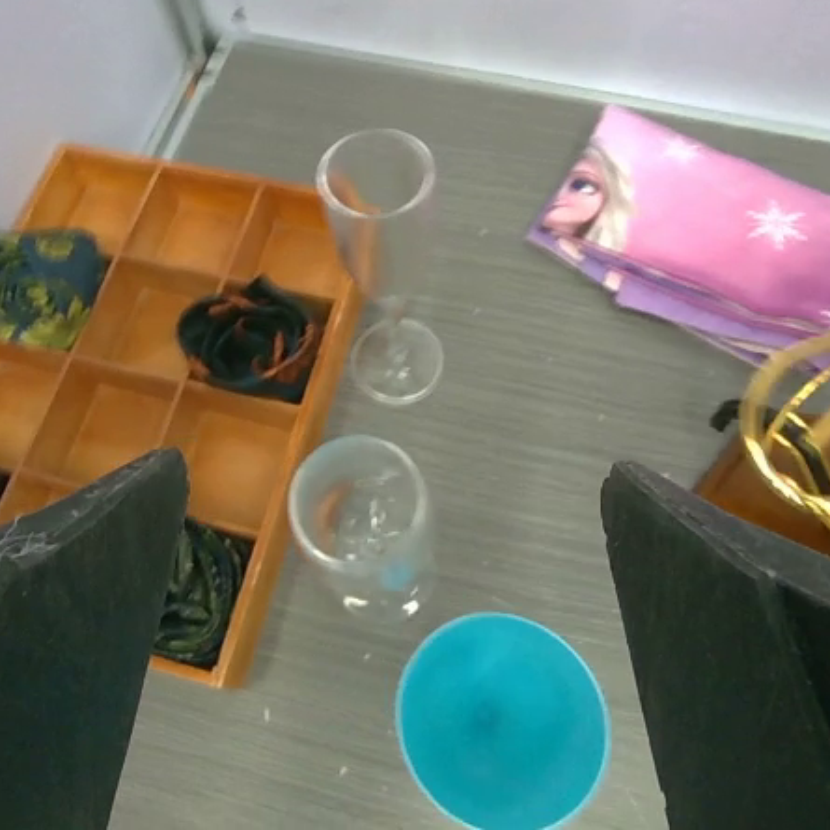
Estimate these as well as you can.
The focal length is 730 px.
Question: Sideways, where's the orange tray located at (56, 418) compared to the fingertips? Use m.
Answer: left 0.233

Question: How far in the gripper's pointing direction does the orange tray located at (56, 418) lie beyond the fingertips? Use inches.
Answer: 8.4

